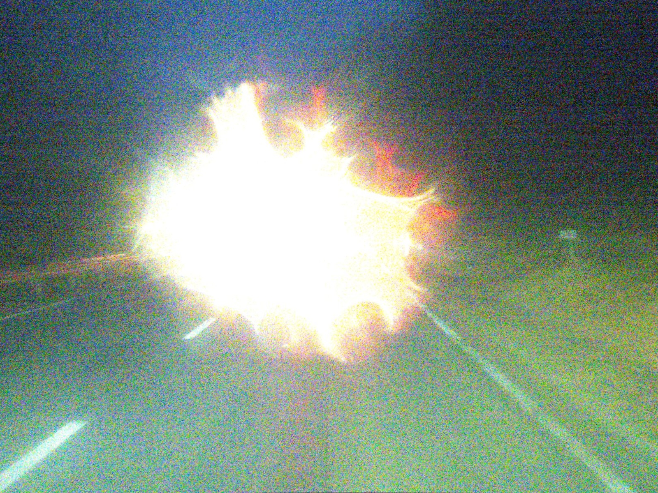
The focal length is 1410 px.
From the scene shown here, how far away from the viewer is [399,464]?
9209 millimetres

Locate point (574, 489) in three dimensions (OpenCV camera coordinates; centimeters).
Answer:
(149, 146, 853)

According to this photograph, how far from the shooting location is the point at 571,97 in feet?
128

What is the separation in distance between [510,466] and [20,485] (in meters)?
3.05

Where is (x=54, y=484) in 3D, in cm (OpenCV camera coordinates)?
(-168, 144, 864)

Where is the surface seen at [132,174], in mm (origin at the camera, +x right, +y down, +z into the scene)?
(-8459, -3073, 60838)

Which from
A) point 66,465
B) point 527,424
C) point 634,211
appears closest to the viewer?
point 66,465

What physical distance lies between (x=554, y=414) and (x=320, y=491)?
3626 mm

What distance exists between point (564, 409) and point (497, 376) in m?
3.06

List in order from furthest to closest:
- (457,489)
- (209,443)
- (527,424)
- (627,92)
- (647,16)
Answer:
(627,92) > (647,16) > (527,424) > (209,443) > (457,489)

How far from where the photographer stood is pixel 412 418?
1147 cm

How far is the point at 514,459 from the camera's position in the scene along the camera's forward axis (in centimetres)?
932

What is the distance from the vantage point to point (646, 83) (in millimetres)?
38822

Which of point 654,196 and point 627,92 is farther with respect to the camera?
point 627,92

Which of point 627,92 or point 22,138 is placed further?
point 22,138

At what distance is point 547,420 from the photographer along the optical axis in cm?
1095

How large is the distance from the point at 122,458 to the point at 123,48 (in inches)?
2086

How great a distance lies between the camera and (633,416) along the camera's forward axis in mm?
10337

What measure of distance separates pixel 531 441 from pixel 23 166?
35.6 m

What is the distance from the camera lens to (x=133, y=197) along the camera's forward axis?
61.0 m

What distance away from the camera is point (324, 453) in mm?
9737

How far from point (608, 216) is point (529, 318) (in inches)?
593
